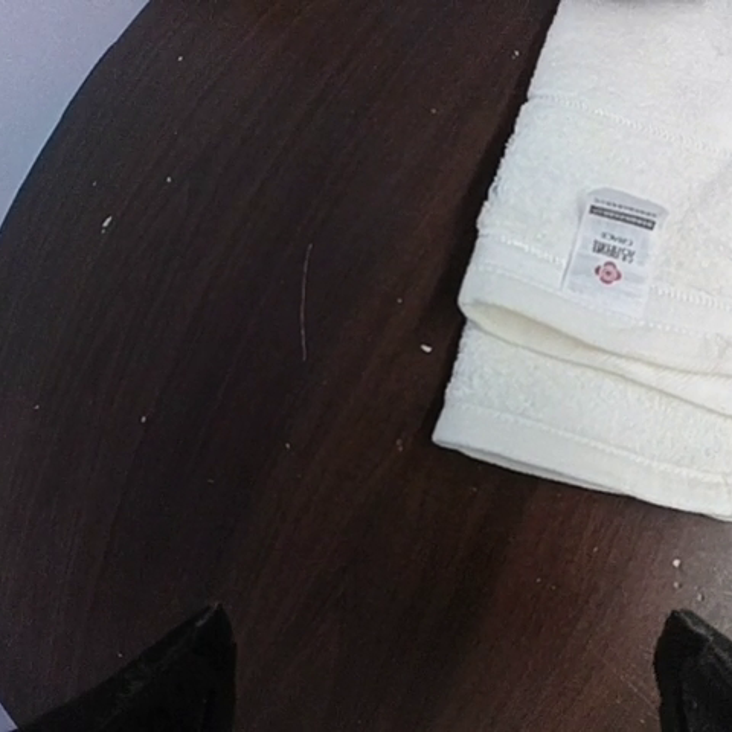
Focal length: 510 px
**Does the small label at (607, 273) have to shift right or left so it's in the horizontal middle of the photo?
1: right
2: left**
2

**To avoid the towel at (632, 301), does the gripper go right or left?
1: left
2: right**
1

**To move toward the towel at (632, 301), should the gripper go up or down in the image?
1: down
2: up**
2

